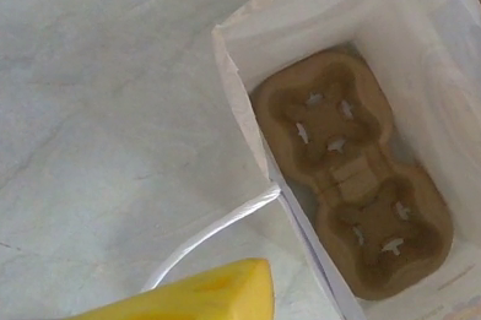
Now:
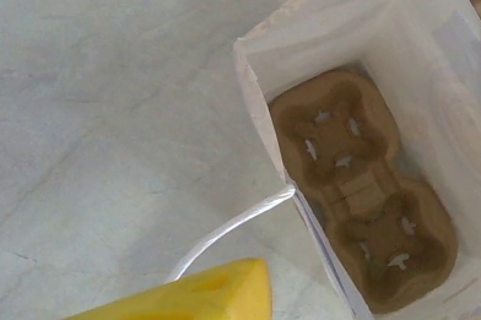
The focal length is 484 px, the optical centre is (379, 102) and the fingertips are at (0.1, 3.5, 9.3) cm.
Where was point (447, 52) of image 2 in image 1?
[443, 36]
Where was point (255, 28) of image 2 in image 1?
[235, 14]
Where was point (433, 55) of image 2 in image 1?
[429, 39]
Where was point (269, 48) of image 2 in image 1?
[251, 33]
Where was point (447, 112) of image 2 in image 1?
[443, 98]
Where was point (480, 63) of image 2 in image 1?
[479, 49]
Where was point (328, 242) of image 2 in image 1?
[316, 238]
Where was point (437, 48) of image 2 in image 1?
[433, 31]
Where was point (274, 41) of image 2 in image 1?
[256, 26]
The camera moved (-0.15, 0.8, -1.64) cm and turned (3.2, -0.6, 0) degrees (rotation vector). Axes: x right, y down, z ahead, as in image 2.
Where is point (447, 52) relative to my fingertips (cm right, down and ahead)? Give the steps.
Same point in image 1: (443, 36)
Lens distortion: small
Corrected for the turn = (443, 36) rotated by (-3.2, 0.6, 0) degrees = (448, 63)
Disparity in y = 63 - 52 = 11 px
Pixels from centre = 63 - 102 = -39 px
Depth = (focal length × move down - pixels from centre × move ahead) / disparity = (484 × 0.8 - (-39) × (-1.64)) / 11 = (387.2 - 63.96) / 11 = 323.24 / 11 = 29.4 cm
Right of the camera = (x - centre x) × depth / focal length = (447 - 379) × 29.4 / 484 = 4.1 cm
Down from the camera = (y - centre y) × depth / focal length = (52 - 102) × 29.4 / 484 = -3.0 cm
From the fingertips = (right, down, depth) - fingertips = (4.1, -3.0, 29.4) - (0.1, 3.5, 9.3) = (4.0, -6.5, 20.1) cm
Between the fingers? no
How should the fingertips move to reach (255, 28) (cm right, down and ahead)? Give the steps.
Same point in image 1: (235, 14)
Lens distortion: small, but the shift is too small to rely on once the turn is undone
Depth ≈ 22.4 cm
Right of the camera = (x - centre x) × depth / focal length = (255 - 379) × 22.4 / 484 = -5.7 cm
Down from the camera = (y - centre y) × depth / focal length = (28 - 102) × 22.4 / 484 = -3.4 cm
From the fingertips = (right, down, depth) - fingertips = (-5.7, -3.4, 22.4) - (0.1, 3.5, 9.3) = (-5.8, -6.9, 13.1) cm
Between the fingers? no
